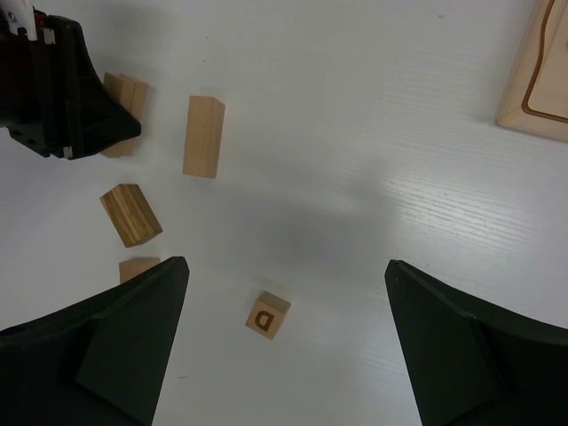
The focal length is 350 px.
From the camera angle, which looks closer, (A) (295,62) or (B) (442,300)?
(B) (442,300)

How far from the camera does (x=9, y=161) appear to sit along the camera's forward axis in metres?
0.41

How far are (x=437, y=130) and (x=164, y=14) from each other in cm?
29.5

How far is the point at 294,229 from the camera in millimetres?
342

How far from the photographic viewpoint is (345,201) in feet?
1.08

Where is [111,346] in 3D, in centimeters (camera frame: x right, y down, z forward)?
(-4.4, 3.2, 8.6)

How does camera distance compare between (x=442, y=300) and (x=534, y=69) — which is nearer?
(x=442, y=300)

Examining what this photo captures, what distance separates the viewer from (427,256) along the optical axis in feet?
1.04

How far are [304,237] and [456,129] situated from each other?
0.551ft

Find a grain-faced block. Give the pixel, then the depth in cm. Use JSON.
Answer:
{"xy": [130, 214], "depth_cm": 34.8}

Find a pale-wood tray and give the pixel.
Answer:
(539, 75)

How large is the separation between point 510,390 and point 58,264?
0.47 m

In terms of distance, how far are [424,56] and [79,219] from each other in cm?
39.8

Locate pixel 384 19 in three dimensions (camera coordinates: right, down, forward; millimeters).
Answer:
(84, -177, 310)

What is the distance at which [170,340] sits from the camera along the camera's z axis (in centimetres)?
12.9

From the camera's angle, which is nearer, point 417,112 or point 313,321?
point 417,112

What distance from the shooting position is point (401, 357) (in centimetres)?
33.0

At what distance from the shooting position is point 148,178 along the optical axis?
1.221ft

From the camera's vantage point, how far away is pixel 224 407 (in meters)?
0.37
